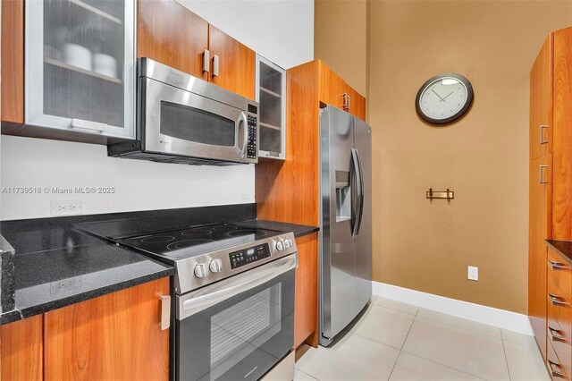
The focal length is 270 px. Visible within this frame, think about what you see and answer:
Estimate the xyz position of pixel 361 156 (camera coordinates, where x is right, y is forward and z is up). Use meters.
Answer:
(0.68, 2.47, 0.30)

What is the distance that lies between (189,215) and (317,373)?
1344 millimetres

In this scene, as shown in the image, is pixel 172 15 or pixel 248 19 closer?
pixel 172 15

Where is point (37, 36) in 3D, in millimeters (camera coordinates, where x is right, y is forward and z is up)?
(-913, 1012, 568)

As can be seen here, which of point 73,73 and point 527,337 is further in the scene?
point 527,337

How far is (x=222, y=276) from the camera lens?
1210 millimetres

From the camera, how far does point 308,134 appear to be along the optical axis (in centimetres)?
211

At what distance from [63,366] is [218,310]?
0.54 meters

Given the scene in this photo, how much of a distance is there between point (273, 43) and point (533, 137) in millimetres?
2354

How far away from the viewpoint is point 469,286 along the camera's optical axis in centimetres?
247

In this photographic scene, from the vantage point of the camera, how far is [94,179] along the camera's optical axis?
4.78ft

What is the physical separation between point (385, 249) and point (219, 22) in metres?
2.58

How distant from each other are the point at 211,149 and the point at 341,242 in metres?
1.23

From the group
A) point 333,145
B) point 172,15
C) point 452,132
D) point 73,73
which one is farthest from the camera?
point 452,132

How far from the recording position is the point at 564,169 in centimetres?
170

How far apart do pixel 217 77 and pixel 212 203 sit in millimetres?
901

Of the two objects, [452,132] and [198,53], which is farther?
[452,132]

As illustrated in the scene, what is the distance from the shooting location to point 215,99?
1.57m

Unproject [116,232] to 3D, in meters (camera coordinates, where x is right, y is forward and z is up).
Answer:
(-0.94, 1.52, -0.23)

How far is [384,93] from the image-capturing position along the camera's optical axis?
2875mm

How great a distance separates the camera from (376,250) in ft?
9.61

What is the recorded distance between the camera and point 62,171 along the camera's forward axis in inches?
53.0

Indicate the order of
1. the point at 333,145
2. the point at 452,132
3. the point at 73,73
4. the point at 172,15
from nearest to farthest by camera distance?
the point at 73,73 → the point at 172,15 → the point at 333,145 → the point at 452,132
